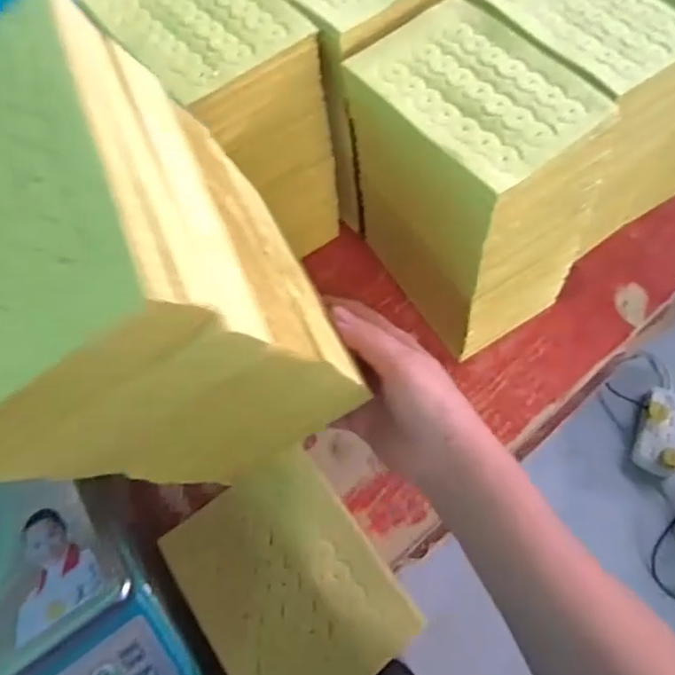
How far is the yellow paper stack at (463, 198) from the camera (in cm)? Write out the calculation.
Edge pixels: (380, 39), (554, 301)
Real size ≈ 26.4 cm
Size in pixels = √((554 - 380)² + (301 - 39)²) = 315 px
Focal length ≈ 580 px
Depth = focal length × real size / size in pixels = 580 × 26.4 / 315 = 48.6 cm
